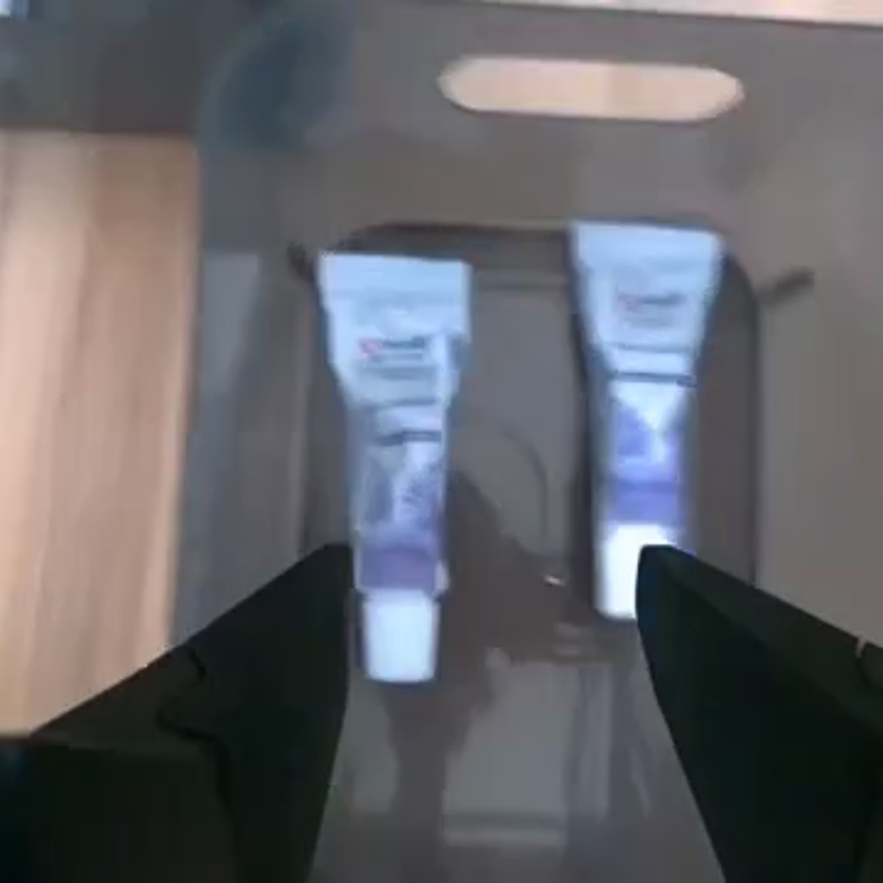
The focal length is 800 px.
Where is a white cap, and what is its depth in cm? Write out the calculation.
Pixel: (398, 611)
Endpoints: (401, 592), (401, 683)
Apparent size = 683 - 592 = 91 px
True size: about 2.1 cm
Depth = focal length * true size / apparent size = 800 * 2.1 / 91 = 18.5 cm
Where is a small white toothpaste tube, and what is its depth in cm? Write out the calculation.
Pixel: (398, 298)
Endpoints: (394, 256), (394, 680)
Apparent size = 680 - 256 = 424 px
True size: about 10.0 cm
Depth = focal length * true size / apparent size = 800 * 10.0 / 424 = 18.9 cm
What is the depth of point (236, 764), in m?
0.062
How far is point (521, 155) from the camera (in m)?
0.175
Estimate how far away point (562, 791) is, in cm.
19.4
